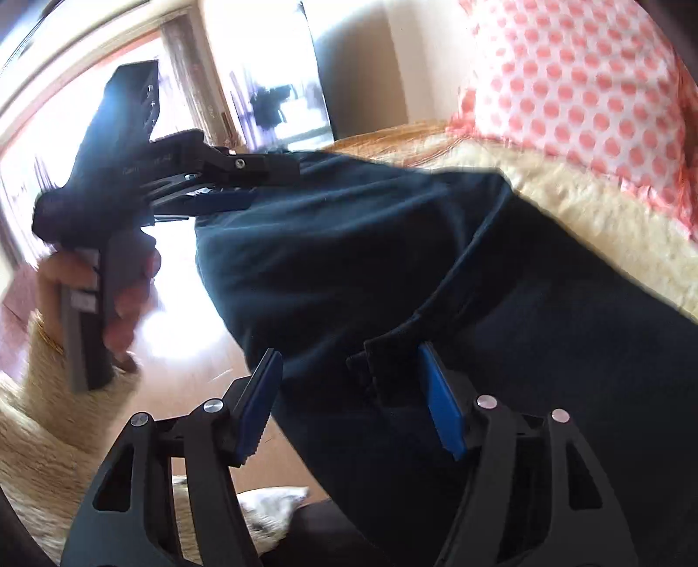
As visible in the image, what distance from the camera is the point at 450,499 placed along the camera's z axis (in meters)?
0.070

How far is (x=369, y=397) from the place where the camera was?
110 millimetres

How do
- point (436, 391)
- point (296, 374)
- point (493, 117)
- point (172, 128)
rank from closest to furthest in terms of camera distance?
point (436, 391) < point (296, 374) < point (493, 117) < point (172, 128)

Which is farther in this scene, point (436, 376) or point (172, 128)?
point (172, 128)

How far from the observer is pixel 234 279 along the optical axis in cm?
18.2

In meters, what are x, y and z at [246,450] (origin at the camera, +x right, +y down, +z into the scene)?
(-0.030, 0.048, 0.064)

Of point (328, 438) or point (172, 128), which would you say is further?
point (172, 128)

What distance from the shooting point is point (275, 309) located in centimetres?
15.1

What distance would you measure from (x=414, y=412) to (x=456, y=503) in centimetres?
4.3

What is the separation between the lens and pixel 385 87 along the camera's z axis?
0.695 m

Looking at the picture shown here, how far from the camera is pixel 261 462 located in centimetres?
79.2

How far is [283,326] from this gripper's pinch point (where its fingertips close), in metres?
0.041

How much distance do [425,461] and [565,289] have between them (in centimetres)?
12.3

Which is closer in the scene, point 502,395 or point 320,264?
point 502,395

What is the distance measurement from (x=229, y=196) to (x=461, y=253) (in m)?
0.194

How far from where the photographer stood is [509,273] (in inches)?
5.32

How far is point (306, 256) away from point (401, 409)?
0.111 meters

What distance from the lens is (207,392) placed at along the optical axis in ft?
3.608

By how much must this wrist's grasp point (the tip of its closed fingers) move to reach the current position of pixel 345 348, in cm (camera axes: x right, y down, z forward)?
(-0.2, -0.6, -0.3)

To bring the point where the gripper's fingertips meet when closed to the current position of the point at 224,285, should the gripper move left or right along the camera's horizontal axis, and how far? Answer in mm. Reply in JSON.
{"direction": "left", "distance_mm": 92}

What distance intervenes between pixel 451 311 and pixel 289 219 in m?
0.152

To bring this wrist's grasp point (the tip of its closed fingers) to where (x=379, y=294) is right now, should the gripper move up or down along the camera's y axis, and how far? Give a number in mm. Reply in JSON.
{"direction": "up", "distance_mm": 31}

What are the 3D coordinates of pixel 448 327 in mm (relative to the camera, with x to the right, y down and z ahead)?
(49, 21, 124)

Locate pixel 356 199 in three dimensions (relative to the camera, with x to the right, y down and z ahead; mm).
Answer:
(7, -70, 216)

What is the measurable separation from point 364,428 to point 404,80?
0.865 meters

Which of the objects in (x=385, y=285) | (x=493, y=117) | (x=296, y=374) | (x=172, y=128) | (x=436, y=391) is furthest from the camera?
(x=172, y=128)

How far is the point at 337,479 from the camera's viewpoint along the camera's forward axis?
8.6 centimetres
